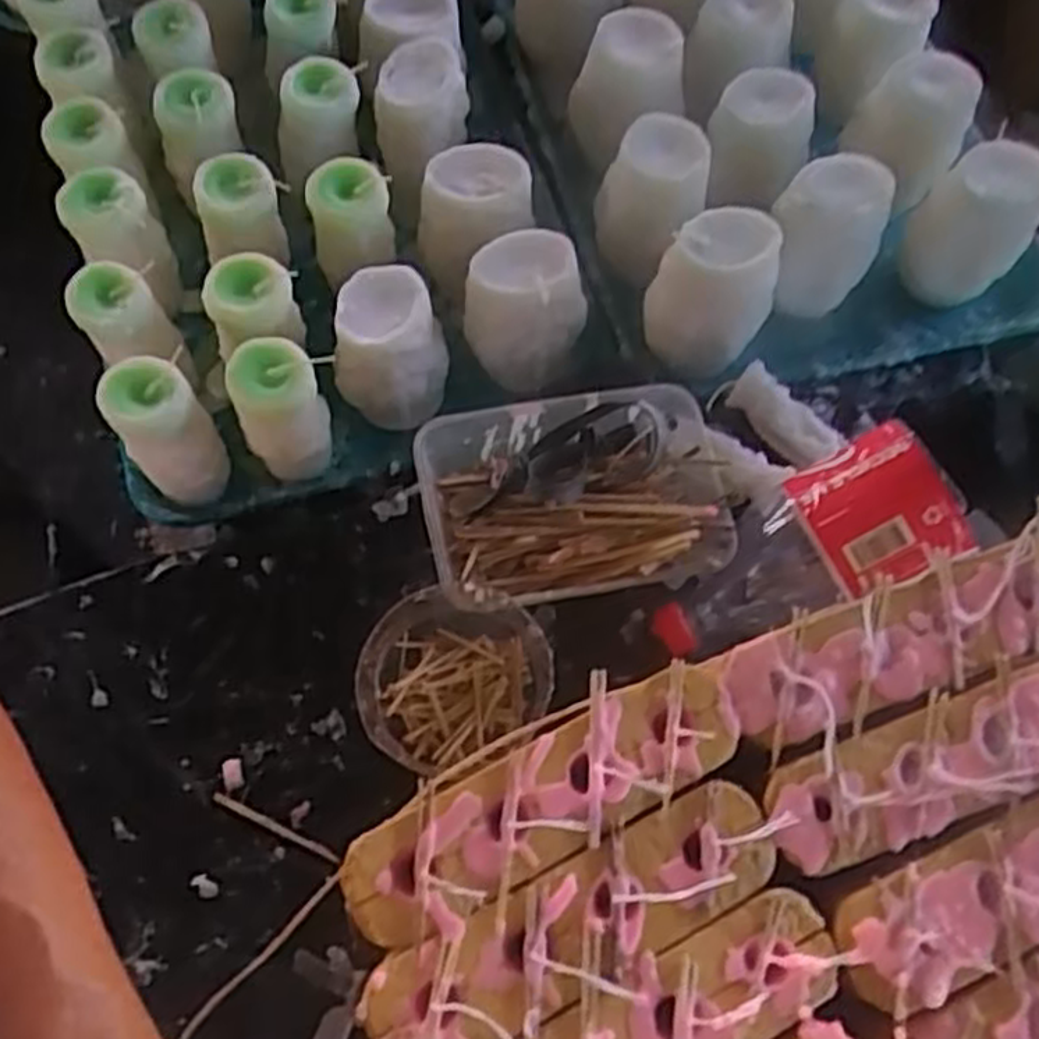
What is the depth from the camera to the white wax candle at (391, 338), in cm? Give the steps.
Edges: (391, 264), (391, 431)
Actual span across the view: about 11.2 cm
Span in the image = 431 - 264 = 167 px
Focal length: about 980 px
Distance from the camera = focal length * actual span / span in the image = 980 * 11.2 / 167 = 65.7 cm
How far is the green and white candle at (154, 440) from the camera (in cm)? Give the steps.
Edges: (120, 361), (212, 501)
Actual span across the view: about 10.7 cm
Span in the image = sqrt((212 - 120)^2 + (501 - 361)^2) = 168 px
Distance from the camera = focal length * actual span / span in the image = 980 * 10.7 / 168 = 62.4 cm
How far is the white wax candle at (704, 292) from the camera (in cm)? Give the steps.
Edges: (756, 209), (675, 372)
Actual span across the view: about 12.4 cm
Span in the image = sqrt((756 - 675)^2 + (372 - 209)^2) = 182 px
Distance from the camera = focal length * actual span / span in the image = 980 * 12.4 / 182 = 66.8 cm
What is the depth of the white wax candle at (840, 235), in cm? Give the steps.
Edges: (851, 153), (796, 318)
Actual span across the view: about 12.1 cm
Span in the image = sqrt((851 - 796)^2 + (318 - 153)^2) = 174 px
Distance from the camera = focal length * actual span / span in the image = 980 * 12.1 / 174 = 68.1 cm
